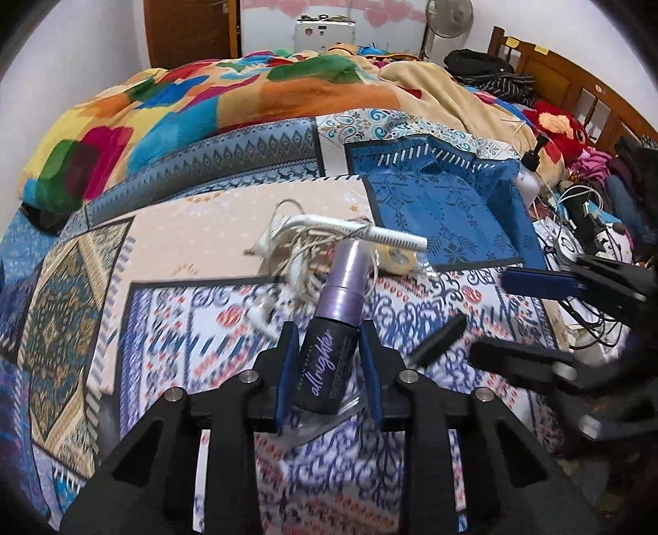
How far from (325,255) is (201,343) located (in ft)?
0.30

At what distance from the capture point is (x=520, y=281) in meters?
0.13

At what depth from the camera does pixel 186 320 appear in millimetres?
138

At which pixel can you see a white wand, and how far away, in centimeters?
[393,236], 14.1 centimeters

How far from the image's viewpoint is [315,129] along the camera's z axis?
0.848ft

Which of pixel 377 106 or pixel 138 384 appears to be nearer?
pixel 138 384

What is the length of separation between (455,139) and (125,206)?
0.48m

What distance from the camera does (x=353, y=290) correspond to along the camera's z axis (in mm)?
118

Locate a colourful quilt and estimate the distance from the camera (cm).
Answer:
[230, 95], 24.1 cm

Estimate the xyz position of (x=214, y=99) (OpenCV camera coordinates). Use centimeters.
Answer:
(-14.4, -20.8, 24.2)

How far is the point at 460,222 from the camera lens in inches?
7.92

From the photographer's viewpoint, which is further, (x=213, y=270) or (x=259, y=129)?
(x=259, y=129)

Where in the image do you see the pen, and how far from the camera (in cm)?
[440, 340], 13.3 cm

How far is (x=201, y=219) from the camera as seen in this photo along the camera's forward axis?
0.603 ft

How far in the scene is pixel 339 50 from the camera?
0.71 m

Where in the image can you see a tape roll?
(397, 259)

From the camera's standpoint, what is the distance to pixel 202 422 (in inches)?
2.37

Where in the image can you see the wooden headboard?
(576, 95)

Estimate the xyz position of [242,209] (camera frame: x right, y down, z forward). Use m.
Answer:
(-0.070, -0.045, 0.191)

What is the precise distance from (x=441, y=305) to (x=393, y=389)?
0.10m

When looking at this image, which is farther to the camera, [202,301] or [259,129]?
[259,129]

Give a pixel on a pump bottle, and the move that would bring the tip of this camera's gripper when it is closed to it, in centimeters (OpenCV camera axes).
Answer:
(531, 173), offset (27.0, -15.8, 11.1)
